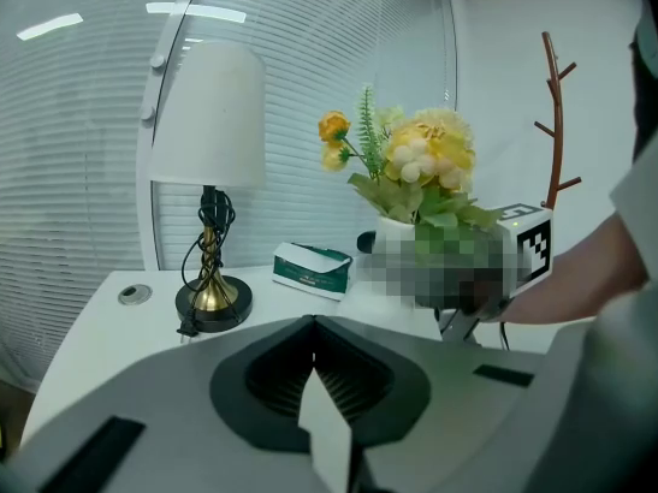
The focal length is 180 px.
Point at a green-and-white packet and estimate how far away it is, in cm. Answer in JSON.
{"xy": [313, 268], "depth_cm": 33.6}
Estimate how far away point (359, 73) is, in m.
0.42
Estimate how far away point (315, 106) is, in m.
0.40
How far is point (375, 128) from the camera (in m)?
0.18
